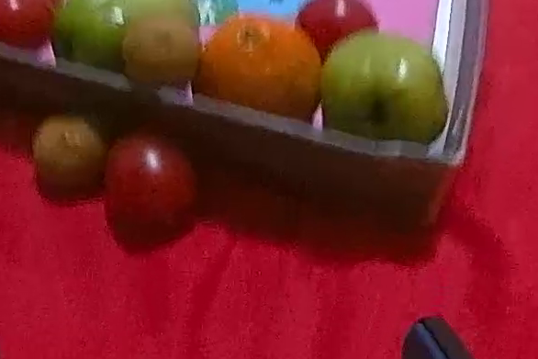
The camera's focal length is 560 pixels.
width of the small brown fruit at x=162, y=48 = 0.9 in
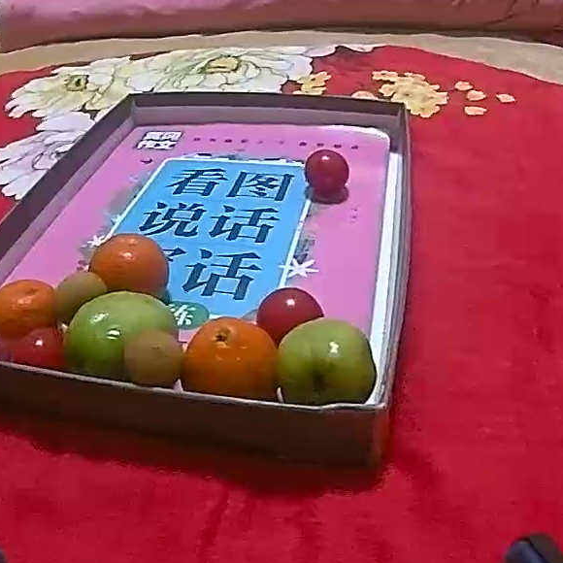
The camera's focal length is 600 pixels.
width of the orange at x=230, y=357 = 1.4 in
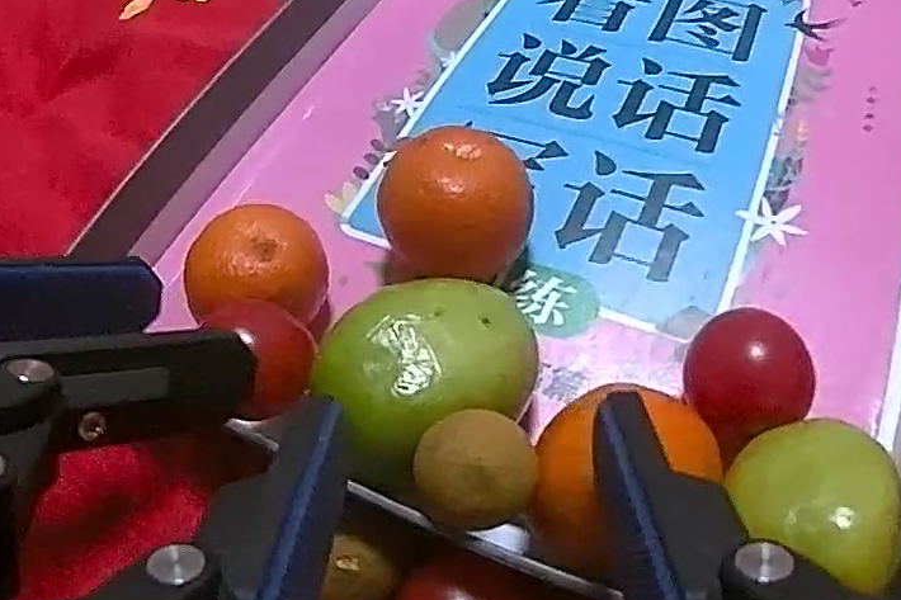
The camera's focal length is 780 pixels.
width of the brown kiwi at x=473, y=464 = 0.9 in
